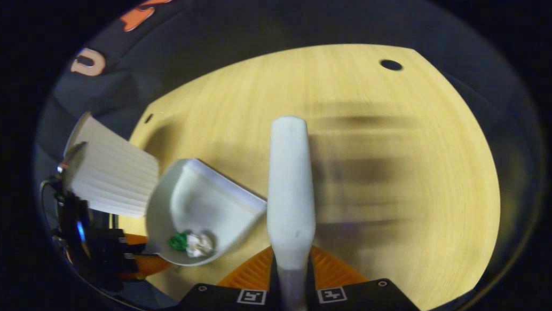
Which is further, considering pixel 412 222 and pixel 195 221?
pixel 195 221

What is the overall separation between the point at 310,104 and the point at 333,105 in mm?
42

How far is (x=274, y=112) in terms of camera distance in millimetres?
312

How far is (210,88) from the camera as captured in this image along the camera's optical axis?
44.7 cm

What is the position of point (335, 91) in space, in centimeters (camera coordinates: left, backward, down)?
(-11.1, -29.1, -14.2)

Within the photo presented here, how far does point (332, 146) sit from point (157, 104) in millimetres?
728

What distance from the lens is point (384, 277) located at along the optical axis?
13.1cm

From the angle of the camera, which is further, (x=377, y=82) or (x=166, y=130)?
(x=166, y=130)

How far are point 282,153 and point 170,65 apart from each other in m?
0.58

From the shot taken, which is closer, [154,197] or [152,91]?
[154,197]

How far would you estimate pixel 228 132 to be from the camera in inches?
12.90

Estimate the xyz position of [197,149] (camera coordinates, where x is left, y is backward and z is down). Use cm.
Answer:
(16.9, -34.0, -1.8)

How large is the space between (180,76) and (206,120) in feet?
1.07

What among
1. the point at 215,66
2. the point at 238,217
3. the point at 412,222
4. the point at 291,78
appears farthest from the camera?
the point at 215,66

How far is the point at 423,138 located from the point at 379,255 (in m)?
0.21

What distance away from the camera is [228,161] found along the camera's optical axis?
295 millimetres

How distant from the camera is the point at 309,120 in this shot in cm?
27.7

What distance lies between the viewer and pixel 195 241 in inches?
8.68

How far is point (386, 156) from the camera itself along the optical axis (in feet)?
0.68

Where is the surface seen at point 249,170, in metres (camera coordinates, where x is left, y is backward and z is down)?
(0.043, -0.271, 0.027)

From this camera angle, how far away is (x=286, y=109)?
305mm

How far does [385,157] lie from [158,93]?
0.81 metres

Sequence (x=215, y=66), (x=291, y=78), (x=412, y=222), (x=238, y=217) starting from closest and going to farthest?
(x=412, y=222) → (x=238, y=217) → (x=291, y=78) → (x=215, y=66)
